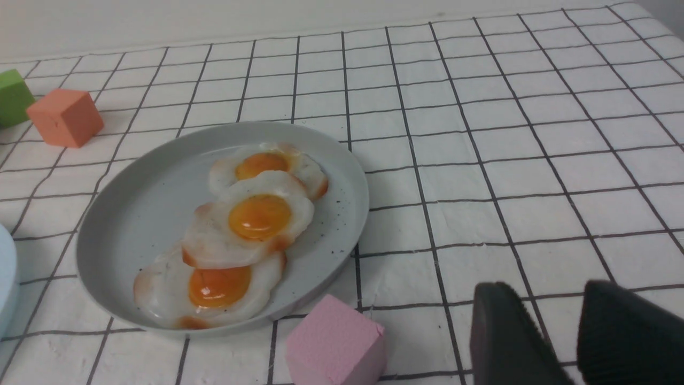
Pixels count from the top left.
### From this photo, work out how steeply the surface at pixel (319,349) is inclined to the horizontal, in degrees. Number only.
4

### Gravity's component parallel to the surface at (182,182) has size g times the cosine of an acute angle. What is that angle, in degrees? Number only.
88

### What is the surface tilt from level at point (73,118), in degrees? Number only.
90

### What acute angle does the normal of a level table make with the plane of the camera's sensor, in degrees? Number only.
42

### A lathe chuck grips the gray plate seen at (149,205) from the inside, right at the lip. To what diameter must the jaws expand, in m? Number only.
0.17

